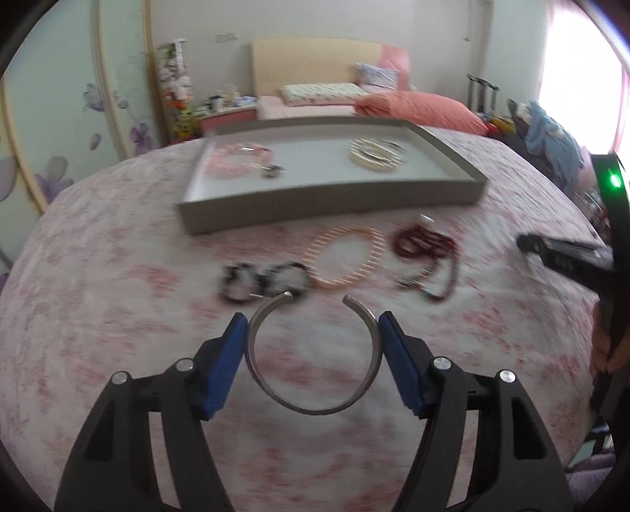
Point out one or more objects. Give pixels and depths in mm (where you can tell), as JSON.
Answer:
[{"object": "grey tray", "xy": [335, 197], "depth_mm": 199}, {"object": "black bead bracelet", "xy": [264, 280]}, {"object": "white pearl bracelet", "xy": [374, 156]}, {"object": "pink pearl bracelet", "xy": [347, 256]}, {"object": "ring", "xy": [272, 170]}, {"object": "silver open cuff bangle", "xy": [315, 406]}]

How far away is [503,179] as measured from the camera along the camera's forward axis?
303 millimetres

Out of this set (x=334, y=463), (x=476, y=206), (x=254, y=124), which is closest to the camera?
(x=334, y=463)

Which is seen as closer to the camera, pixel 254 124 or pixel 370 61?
pixel 254 124

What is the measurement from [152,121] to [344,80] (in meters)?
1.727

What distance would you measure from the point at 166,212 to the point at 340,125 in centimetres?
28.6

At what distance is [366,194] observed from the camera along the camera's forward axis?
20.3 centimetres

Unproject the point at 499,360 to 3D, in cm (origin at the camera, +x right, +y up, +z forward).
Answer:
(12.9, -7.2, 12.0)

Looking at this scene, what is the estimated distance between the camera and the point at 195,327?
5.53 inches

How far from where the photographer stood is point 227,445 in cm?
9.4

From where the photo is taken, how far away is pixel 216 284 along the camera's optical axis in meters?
0.164

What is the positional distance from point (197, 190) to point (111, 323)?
0.163 metres

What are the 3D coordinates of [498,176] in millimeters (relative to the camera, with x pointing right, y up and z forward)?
(315, 138, 308)

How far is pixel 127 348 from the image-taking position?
0.123m

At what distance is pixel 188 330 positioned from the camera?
13.9 centimetres

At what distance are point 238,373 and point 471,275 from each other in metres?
0.188

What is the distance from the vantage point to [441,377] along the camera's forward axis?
0.063 meters

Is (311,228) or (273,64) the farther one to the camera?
(273,64)
